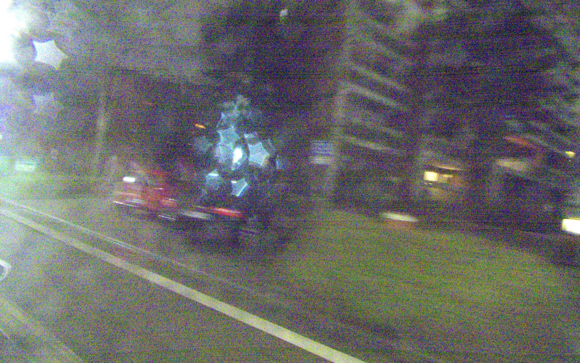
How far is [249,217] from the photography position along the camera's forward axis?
6.19 meters

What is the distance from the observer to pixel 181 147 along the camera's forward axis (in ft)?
59.9

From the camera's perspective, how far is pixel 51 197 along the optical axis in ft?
37.0

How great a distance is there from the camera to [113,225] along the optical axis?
7.99 m

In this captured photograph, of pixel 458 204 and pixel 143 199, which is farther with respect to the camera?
pixel 458 204

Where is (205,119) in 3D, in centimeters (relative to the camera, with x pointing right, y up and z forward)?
(-461, 359, 1598)

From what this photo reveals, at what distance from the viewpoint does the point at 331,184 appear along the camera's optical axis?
53.9 feet

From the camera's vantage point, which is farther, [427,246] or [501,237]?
[501,237]

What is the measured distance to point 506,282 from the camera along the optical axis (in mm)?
4925

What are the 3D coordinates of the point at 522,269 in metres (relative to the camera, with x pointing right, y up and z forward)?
(4.00, -1.32, 5.15)

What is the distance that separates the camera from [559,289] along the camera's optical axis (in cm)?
556

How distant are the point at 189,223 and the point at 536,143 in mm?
26368

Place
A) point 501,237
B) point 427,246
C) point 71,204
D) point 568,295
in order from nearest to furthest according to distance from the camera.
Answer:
point 427,246 → point 568,295 → point 501,237 → point 71,204

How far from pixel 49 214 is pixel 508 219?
1880cm

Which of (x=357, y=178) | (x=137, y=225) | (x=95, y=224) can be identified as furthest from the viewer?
(x=357, y=178)

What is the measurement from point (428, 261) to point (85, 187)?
556 inches

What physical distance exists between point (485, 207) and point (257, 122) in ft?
47.7

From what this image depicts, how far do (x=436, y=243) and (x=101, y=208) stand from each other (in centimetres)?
1112

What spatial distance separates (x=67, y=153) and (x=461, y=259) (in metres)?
47.7

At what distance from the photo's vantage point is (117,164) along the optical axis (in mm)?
42527

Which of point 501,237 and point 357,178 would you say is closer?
point 501,237

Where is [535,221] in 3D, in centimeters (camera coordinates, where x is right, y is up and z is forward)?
(1185, -148, 1448)

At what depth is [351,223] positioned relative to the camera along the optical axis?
5850 mm
